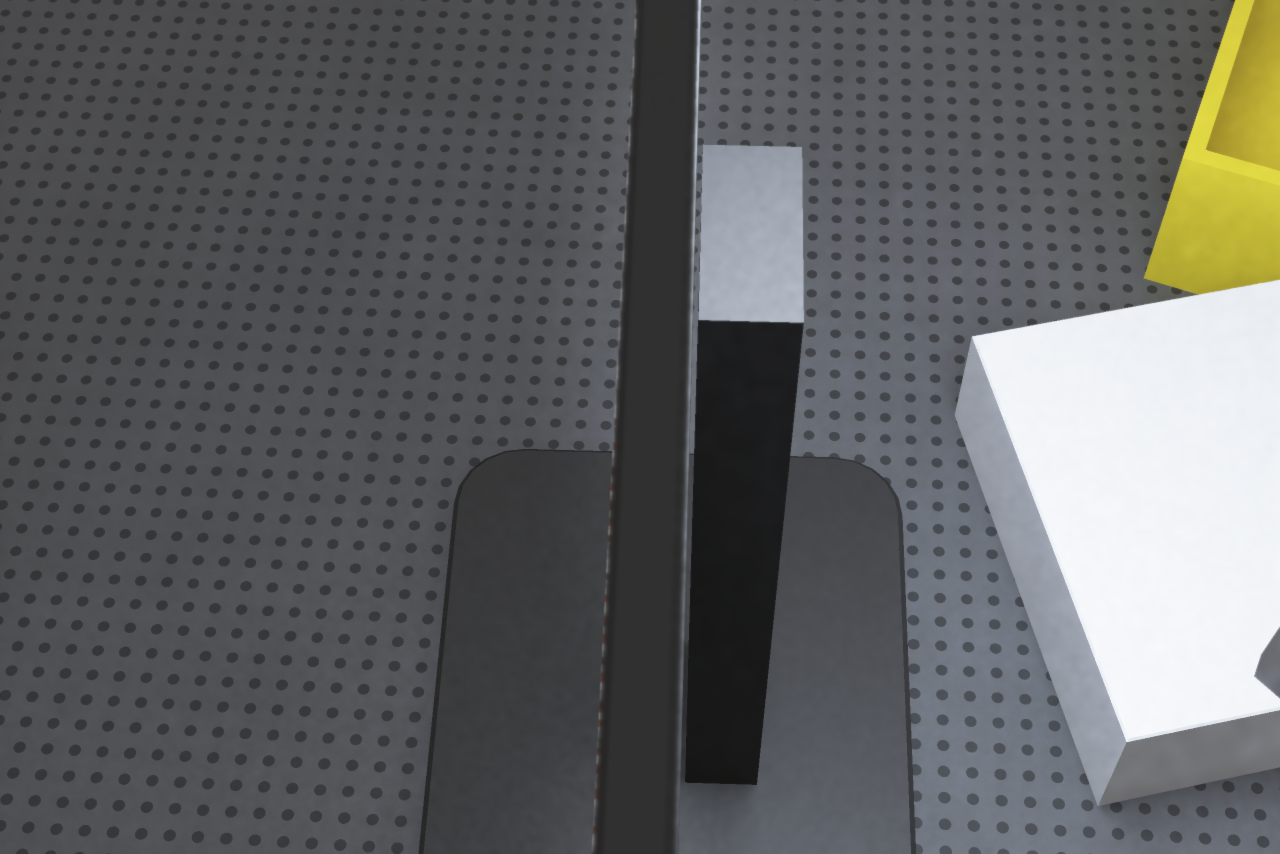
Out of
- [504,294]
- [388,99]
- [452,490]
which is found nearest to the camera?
[452,490]

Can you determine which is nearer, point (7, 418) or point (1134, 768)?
point (1134, 768)

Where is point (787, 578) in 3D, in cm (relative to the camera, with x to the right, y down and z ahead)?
(5.4, 5.6, 75.6)

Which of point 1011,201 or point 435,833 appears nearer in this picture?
point 435,833

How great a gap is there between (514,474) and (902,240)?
19.9 centimetres

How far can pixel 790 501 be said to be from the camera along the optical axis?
77.4 cm

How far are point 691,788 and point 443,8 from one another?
0.401 metres

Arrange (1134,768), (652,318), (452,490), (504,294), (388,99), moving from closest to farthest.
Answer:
(652,318) < (1134,768) < (452,490) < (504,294) < (388,99)

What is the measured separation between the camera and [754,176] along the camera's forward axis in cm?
51.0

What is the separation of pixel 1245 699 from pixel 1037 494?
10.0cm

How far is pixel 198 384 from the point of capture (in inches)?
32.19

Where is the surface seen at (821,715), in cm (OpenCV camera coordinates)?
(6.4, 10.2, 72.5)

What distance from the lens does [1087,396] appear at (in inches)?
29.36

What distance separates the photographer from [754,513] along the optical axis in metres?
0.559

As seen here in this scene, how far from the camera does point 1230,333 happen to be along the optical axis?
0.761 m

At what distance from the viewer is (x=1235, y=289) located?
2.534 ft

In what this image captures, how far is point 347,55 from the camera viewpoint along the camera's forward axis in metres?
0.916

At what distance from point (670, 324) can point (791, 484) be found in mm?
545

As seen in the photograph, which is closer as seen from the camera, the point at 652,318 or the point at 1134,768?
the point at 652,318

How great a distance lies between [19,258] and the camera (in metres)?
0.854

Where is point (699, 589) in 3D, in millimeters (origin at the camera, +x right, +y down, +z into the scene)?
(17, 47, 596)

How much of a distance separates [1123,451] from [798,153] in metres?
0.267

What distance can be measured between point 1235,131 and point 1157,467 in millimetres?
223
